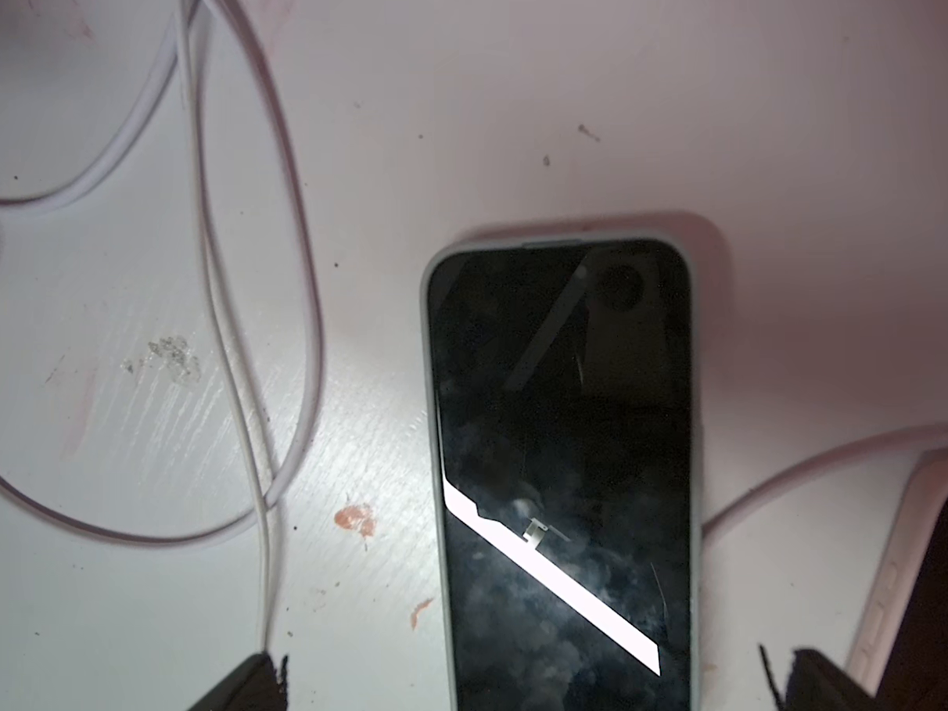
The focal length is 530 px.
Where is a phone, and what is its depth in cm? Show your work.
Location: (558, 323)
Opposite edges: (438, 516), (696, 507)
Apparent size = √((696 - 438)² + (516 - 507)²) = 258 px
Actual size ≈ 7.2 cm
Distance from the camera = focal length × actual size / apparent size = 530 × 7.2 / 258 = 14.8 cm
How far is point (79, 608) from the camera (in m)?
0.182
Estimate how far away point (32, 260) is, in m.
0.161
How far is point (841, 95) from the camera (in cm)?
13.4
